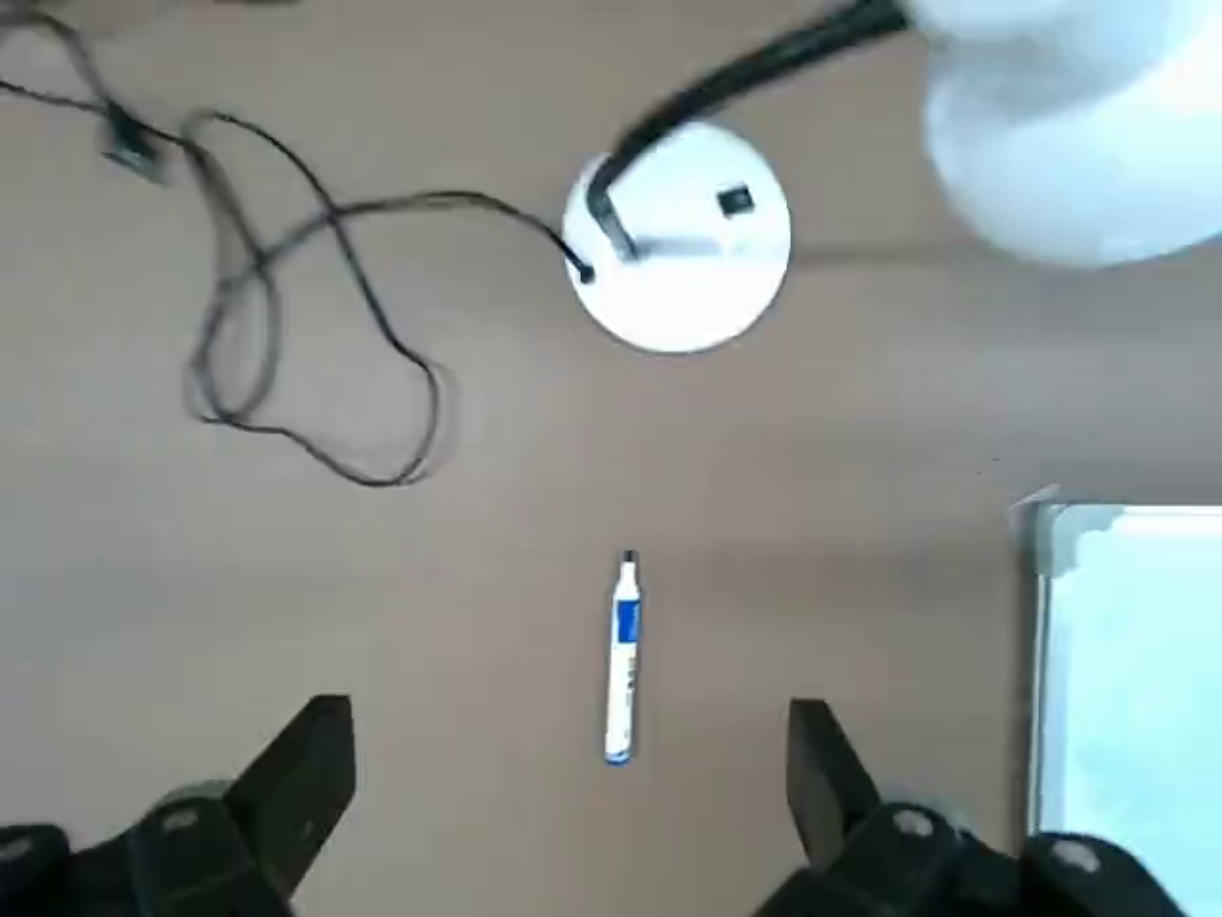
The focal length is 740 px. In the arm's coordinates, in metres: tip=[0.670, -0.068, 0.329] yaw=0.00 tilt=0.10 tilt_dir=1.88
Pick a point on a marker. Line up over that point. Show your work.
Marker: at (625, 600)
Going straight down, the gripper lands at: (625, 533)
Error right in the picture ≈ -0.001 m
Error up in the picture ≈ -0.042 m
Picture right, in the arm's axes = (cos(yaw), sin(yaw)) = (cos(0.00), sin(0.00)) = (1.000, 0.000)
Picture up, in the arm's axes = (-sin(yaw), cos(yaw)) = (0.000, 1.000)
Move = error right · picture right + error up · picture up = -0.001 · (1.000, 0.000) + (-0.042) · (0.000, 1.000) = (-0.001, -0.042) m
Target = tip + move = (0.670, -0.068) + (-0.001, -0.042) = (0.669, -0.110) m
Distance to move = √((-0.001)² + (-0.042)²) = 0.042 m
Lined up before the move (within 0.02 m)? 0.042 ≥ 0.02, so no
